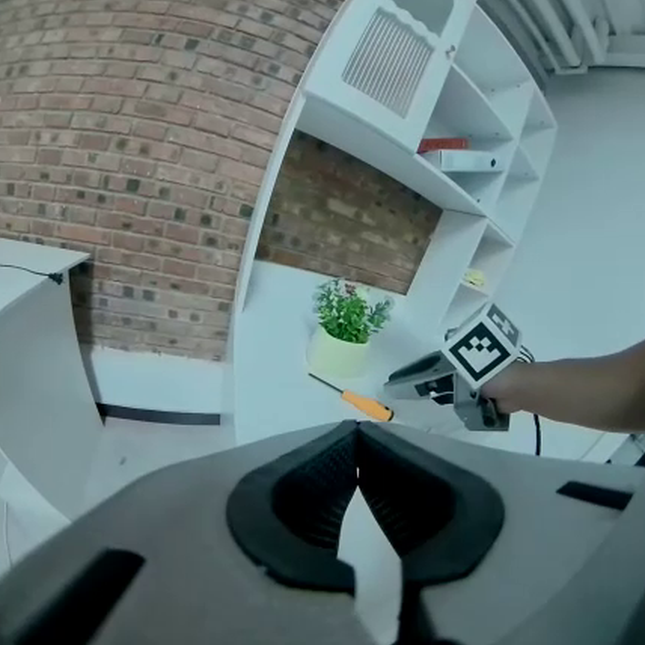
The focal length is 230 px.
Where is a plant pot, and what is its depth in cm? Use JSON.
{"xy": [332, 357], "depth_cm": 43.3}
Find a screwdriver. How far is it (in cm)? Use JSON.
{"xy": [372, 409], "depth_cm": 37.1}
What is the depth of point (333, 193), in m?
0.772
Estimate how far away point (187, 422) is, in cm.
85.8
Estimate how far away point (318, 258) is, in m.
0.865
